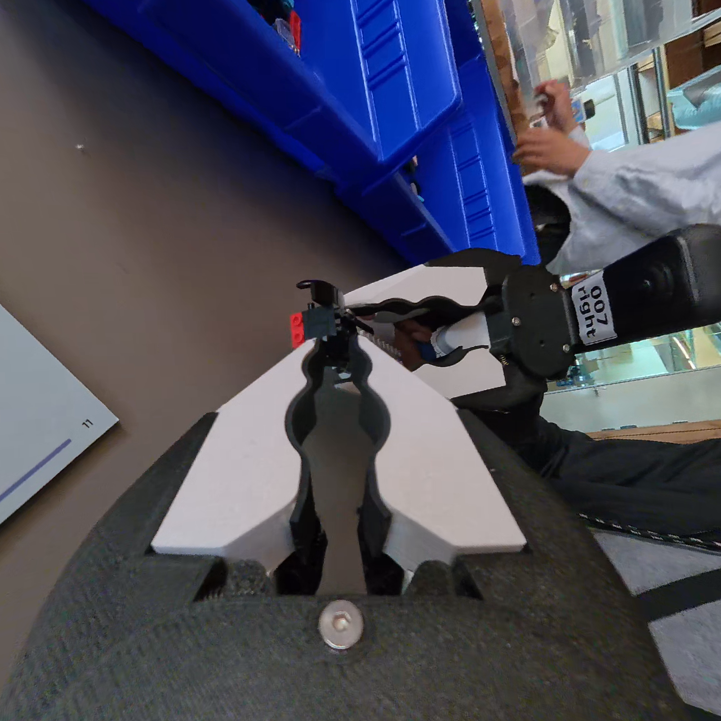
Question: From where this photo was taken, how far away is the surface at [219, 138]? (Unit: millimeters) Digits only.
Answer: 194

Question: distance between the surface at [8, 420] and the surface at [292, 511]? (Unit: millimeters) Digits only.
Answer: 89

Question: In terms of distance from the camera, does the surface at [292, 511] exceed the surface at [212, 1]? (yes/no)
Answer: no

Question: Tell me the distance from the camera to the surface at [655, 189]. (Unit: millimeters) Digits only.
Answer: 613

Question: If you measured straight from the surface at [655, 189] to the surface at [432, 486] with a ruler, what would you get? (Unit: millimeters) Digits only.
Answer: 755

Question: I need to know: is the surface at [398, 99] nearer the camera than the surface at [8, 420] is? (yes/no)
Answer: no

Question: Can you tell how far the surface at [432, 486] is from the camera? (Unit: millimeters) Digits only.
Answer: 74

